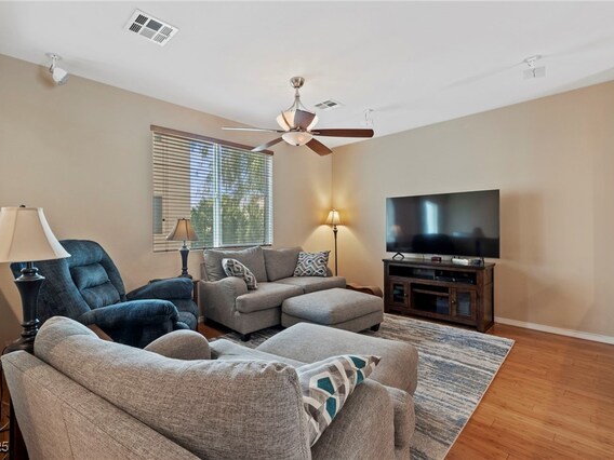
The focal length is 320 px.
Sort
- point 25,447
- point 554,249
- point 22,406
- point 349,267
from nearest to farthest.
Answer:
point 22,406
point 25,447
point 554,249
point 349,267

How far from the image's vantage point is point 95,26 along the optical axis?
2210mm

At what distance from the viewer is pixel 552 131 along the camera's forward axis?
3.61 metres

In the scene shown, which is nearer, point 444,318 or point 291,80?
point 291,80

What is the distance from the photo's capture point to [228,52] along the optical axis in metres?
2.58

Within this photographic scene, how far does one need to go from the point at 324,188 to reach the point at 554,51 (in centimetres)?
343

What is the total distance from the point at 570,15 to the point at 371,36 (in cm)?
137

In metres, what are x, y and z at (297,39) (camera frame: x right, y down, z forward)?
(-0.08, -1.48, 2.43)

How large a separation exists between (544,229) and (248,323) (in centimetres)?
344

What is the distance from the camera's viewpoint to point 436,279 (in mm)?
3936

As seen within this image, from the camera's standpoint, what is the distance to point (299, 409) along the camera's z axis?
25.2 inches

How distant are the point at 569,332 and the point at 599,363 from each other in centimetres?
75

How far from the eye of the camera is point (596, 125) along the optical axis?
336 centimetres

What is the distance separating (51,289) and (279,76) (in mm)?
2551

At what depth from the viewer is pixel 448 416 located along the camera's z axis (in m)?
2.00

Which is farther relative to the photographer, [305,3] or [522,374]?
[522,374]

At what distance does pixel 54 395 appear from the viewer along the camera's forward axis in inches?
30.2

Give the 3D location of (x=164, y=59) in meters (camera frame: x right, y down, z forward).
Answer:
(-1.23, -1.47, 2.67)

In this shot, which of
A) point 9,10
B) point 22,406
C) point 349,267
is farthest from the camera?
point 349,267

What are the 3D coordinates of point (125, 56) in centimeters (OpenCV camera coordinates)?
(-154, -147, 261)

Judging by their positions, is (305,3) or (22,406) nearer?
(22,406)

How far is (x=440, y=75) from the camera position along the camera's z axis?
3091 mm

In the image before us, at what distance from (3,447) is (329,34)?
3.30 metres
